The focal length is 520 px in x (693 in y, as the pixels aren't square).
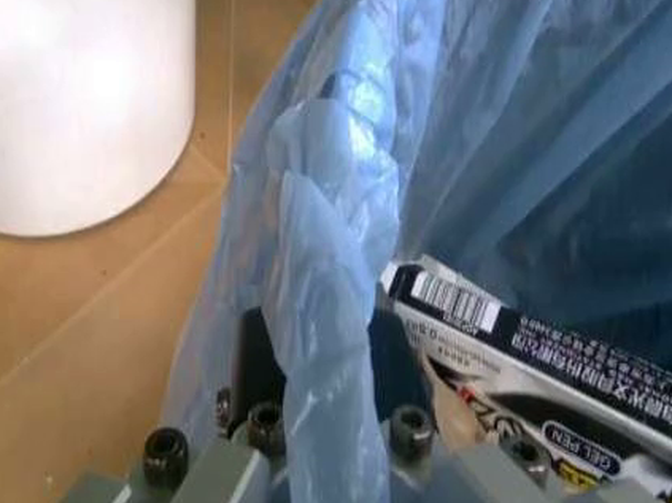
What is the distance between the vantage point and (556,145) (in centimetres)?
21.1

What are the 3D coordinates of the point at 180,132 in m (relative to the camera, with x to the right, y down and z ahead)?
(-0.182, -0.104, 0.587)

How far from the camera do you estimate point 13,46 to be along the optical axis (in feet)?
1.270

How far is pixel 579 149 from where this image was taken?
210 mm

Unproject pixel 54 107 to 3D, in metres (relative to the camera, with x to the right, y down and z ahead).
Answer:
(-0.250, -0.097, 0.432)

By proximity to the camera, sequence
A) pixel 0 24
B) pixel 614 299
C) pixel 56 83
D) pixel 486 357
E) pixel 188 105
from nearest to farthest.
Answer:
pixel 486 357
pixel 614 299
pixel 0 24
pixel 56 83
pixel 188 105

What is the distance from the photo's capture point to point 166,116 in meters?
0.539

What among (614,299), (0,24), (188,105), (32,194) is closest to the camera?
(614,299)

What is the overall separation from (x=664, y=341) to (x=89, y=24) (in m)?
0.419

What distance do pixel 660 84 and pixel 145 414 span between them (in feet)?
1.384

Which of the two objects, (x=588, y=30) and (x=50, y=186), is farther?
(x=50, y=186)

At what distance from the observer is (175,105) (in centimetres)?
55.6

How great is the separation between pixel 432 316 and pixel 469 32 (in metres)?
0.080

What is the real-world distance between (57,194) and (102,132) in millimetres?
70

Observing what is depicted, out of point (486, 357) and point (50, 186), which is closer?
point (486, 357)

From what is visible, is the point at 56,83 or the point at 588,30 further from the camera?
the point at 56,83

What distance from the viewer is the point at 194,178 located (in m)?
0.605

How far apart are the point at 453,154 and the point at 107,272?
1.385ft

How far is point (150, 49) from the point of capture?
0.475m

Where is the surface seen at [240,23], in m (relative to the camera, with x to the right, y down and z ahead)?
(-0.143, -0.253, 0.764)

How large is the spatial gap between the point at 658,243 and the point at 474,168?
73 mm

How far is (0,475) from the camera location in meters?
0.404

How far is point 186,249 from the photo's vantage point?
554mm
